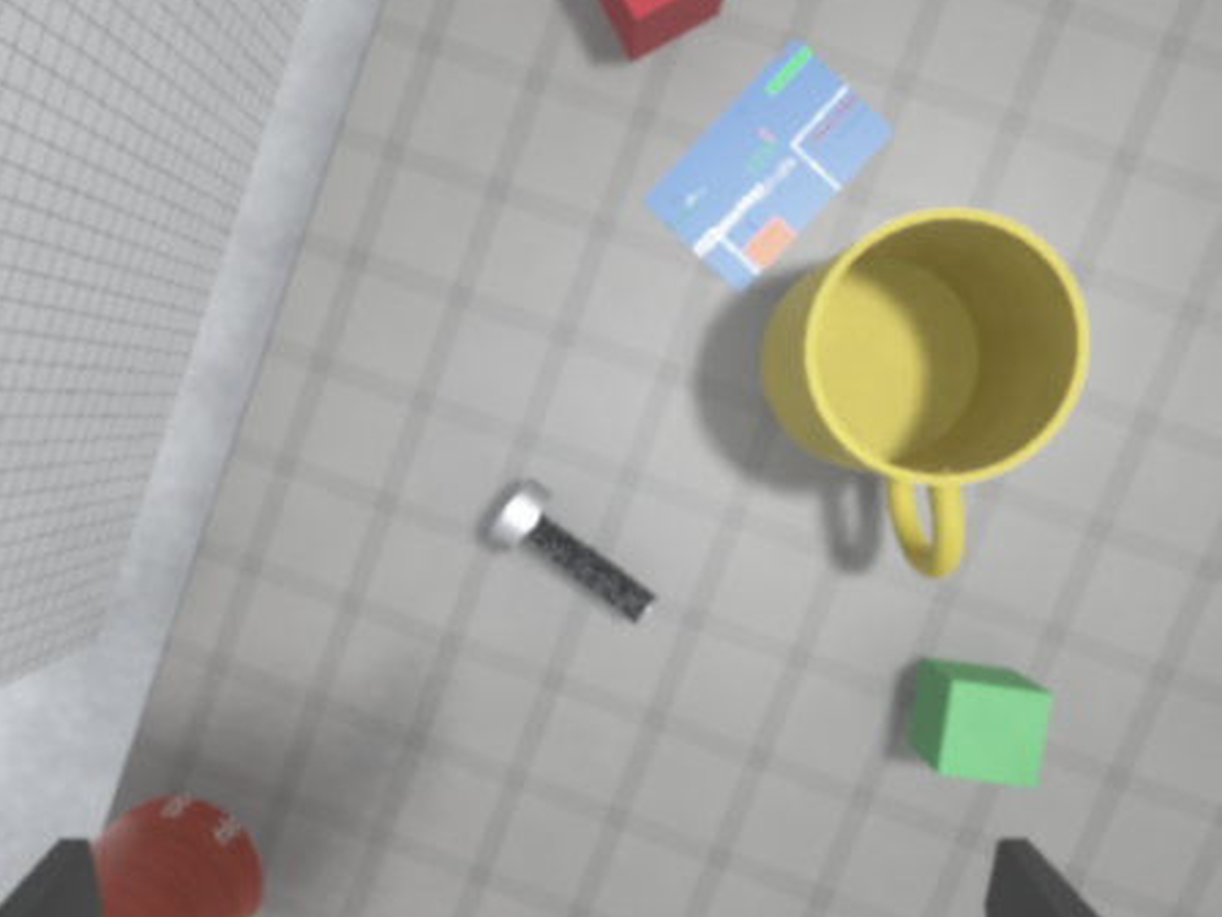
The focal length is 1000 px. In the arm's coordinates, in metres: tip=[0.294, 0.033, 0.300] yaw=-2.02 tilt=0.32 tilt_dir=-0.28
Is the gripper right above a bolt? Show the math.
Bolt: at (568, 552)
Where the gripper would land: (579, 550)
Offset right in the image ≈ -0.004 m
Offset up in the image ≈ 0.000 m
Image right, in the arm's axes = (cos(yaw), sin(yaw)) = (cos(-2.02), sin(-2.02)) = (-0.434, -0.901)
Image up, in the arm's axes = (-sin(yaw), cos(yaw)) = (0.901, -0.434)
Move = offset right × image right + offset up × image up = -0.004 × (-0.434, -0.901) + 0.000 × (0.901, -0.434) = (0.002, 0.004) m
Target = tip + move = (0.294, 0.033) + (0.002, 0.004) = (0.296, 0.037) m
Length of the move = √(0.002² + 0.004²) = 0.004 m
Lined up (within 0.02 m)? 0.004 < 0.02, so yes
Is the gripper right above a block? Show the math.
Block: at (980, 721)
Where the gripper would land: (579, 550)
Offset right in the image ≈ 0.148 m
Offset up in the image ≈ -0.061 m
Image right, in the arm's axes = (cos(yaw), sin(yaw)) = (cos(-2.02), sin(-2.02)) = (-0.434, -0.901)
Image up, in the arm's axes = (-sin(yaw), cos(yaw)) = (0.901, -0.434)
Move = offset right × image right + offset up × image up = 0.148 × (-0.434, -0.901) + (-0.061) × (0.901, -0.434) = (-0.119, -0.107) m
Target = tip + move = (0.294, 0.033) + (-0.119, -0.107) = (0.175, -0.074) m
Length of the move = √((-0.119)² + (-0.107)²) = 0.160 m
Lined up (within 0.02 m)? 0.160 ≥ 0.02, so no
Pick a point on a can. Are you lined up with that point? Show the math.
Can: at (167, 904)
Where the gripper would land: (579, 550)
Offset right in the image ≈ -0.147 m
Offset up in the image ≈ -0.119 m
Image right, in the arm's axes = (cos(yaw), sin(yaw)) = (cos(-2.02), sin(-2.02)) = (-0.434, -0.901)
Image up, in the arm's axes = (-sin(yaw), cos(yaw)) = (0.901, -0.434)
Move = offset right × image right + offset up × image up = -0.147 × (-0.434, -0.901) + (-0.119) × (0.901, -0.434) = (-0.043, 0.184) m
Target = tip + move = (0.294, 0.033) + (-0.043, 0.184) = (0.251, 0.217) m
Length of the move = √((-0.043)² + 0.184²) = 0.189 m
Lined up (within 0.02 m)? 0.189 ≥ 0.02, so no
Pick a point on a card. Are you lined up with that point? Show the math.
Card: at (767, 165)
Where the gripper would land: (579, 550)
Offset right in the image ≈ 0.075 m
Offset up in the image ≈ 0.151 m
Image right, in the arm's axes = (cos(yaw), sin(yaw)) = (cos(-2.02), sin(-2.02)) = (-0.434, -0.901)
Image up, in the arm's axes = (-sin(yaw), cos(yaw)) = (0.901, -0.434)
Move = offset right × image right + offset up × image up = 0.075 × (-0.434, -0.901) + 0.151 × (0.901, -0.434) = (0.104, -0.133) m
Target = tip + move = (0.294, 0.033) + (0.104, -0.133) = (0.398, -0.100) m
Length of the move = √(0.104² + (-0.133)²) = 0.169 m
Lined up (within 0.02 m)? 0.169 ≥ 0.02, so no
